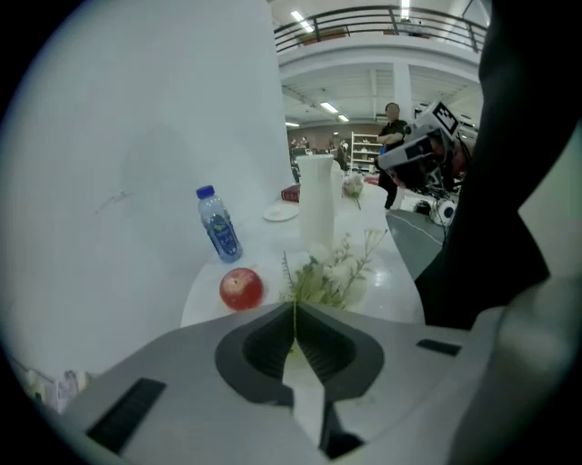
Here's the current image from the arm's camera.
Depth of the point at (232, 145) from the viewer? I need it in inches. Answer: 16.8 in.
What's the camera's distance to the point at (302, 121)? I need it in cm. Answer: 423.9 cm.
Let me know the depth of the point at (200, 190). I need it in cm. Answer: 26.8 cm.
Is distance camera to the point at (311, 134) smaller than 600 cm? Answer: Yes.
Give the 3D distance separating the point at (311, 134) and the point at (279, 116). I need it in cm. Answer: 501.5 cm.
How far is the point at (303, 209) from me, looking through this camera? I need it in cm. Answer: 30.8 cm.
